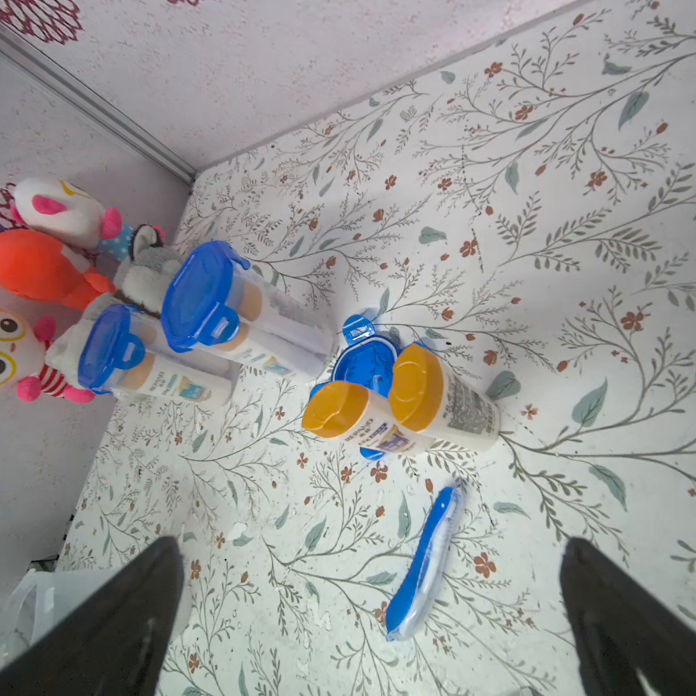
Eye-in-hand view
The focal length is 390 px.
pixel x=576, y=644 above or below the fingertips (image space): below
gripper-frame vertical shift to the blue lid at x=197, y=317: down 0.032 m
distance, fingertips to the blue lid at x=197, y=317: 0.257 m
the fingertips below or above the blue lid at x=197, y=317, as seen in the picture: below
